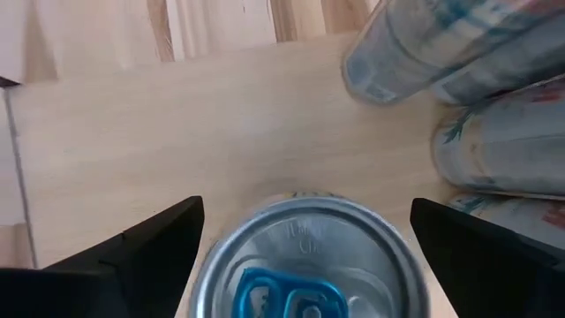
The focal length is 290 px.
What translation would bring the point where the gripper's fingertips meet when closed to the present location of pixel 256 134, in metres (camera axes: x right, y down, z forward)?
(-0.032, -0.035, 0.088)

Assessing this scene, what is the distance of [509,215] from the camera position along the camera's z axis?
14.6 cm

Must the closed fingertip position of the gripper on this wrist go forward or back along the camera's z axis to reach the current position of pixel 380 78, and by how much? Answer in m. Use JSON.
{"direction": "forward", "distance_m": 0.050}

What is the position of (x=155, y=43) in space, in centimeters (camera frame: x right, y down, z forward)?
(-11.0, -9.6, 23.6)

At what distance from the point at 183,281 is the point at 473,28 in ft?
0.421

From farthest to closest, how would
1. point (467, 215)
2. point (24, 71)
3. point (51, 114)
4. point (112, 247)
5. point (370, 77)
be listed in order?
point (24, 71)
point (51, 114)
point (370, 77)
point (467, 215)
point (112, 247)

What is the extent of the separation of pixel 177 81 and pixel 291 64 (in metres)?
0.080

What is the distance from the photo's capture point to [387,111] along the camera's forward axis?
8.09 inches

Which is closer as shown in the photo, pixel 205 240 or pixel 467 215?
pixel 467 215

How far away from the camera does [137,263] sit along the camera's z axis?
0.212 feet

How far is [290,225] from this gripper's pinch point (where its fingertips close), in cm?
4.3

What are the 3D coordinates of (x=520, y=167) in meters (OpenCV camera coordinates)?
(0.111, 0.004, 0.135)

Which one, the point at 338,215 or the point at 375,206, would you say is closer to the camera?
the point at 338,215

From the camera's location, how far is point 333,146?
0.660ft

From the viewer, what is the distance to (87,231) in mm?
184

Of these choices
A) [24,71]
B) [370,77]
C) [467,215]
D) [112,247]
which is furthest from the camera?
[24,71]

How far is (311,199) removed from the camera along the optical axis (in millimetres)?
67

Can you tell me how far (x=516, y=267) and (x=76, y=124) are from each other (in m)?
0.233

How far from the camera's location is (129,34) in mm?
235

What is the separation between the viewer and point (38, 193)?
183 mm

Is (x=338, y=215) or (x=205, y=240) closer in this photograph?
(x=338, y=215)

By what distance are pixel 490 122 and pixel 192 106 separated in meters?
0.180

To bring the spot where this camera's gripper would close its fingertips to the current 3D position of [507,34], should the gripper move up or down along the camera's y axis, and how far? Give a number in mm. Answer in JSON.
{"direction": "up", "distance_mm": 63}

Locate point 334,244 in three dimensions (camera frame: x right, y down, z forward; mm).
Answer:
(11, 20, 68)

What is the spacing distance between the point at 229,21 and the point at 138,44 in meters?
0.078

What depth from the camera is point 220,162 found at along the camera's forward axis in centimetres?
19.4

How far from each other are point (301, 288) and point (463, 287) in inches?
1.93
